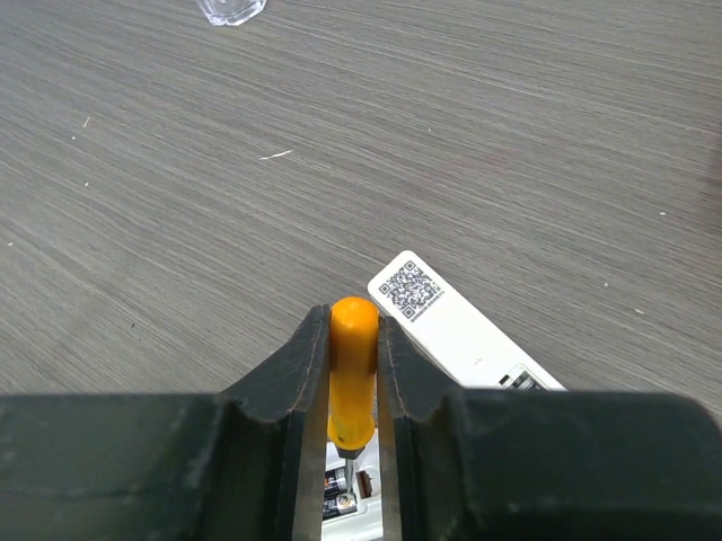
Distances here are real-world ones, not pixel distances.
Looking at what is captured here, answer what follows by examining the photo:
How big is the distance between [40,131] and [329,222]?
0.944 ft

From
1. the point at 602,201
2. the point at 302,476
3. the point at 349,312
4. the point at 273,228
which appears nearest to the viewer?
the point at 302,476

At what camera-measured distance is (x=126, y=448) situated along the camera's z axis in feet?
0.102

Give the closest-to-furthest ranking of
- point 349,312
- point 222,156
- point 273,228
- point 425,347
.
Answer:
point 349,312 < point 425,347 < point 273,228 < point 222,156

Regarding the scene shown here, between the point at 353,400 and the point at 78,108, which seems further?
the point at 78,108

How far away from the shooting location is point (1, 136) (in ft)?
1.269

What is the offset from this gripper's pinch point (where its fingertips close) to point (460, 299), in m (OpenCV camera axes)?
(0.056, -0.002, 0.090)

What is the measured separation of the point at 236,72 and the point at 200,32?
6.9 centimetres

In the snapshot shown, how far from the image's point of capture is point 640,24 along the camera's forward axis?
311mm

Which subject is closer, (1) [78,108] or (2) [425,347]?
(2) [425,347]

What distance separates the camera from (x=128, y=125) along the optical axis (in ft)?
1.196

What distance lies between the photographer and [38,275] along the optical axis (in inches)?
12.73

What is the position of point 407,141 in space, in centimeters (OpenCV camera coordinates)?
(3.2, -9.0, 30.9)

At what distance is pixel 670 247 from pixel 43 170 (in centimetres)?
46.0

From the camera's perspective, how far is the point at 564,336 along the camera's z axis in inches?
9.56

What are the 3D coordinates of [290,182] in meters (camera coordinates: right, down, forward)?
(-0.051, -0.063, 0.314)

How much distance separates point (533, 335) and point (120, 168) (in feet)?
1.074

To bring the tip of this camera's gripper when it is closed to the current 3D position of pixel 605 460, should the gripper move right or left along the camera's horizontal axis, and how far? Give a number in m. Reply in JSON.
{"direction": "right", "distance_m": 0.020}

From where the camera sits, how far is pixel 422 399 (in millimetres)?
76

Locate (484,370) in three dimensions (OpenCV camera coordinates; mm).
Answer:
(62, 51, 224)

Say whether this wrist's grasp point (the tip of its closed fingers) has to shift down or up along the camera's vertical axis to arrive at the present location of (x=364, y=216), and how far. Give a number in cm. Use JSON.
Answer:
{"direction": "up", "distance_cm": 5.3}

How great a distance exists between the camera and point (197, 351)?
0.279m

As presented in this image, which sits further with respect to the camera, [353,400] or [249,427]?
[353,400]

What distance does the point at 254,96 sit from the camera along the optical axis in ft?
1.152

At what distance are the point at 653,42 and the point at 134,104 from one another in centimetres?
40.2

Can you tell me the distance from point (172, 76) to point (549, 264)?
341mm

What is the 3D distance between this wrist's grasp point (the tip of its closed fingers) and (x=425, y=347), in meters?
0.094
